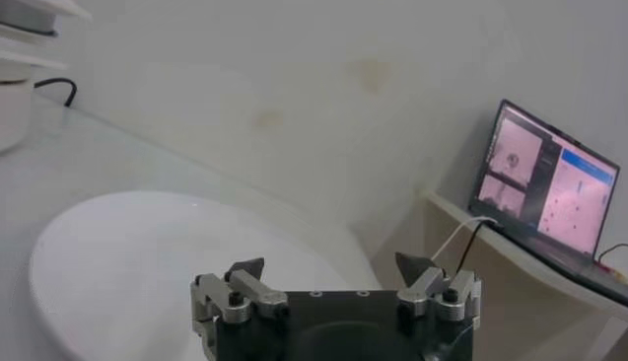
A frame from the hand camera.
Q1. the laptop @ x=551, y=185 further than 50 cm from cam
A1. Yep.

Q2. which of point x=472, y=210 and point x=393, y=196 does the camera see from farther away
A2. point x=393, y=196

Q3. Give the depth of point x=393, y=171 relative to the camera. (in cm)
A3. 74.8

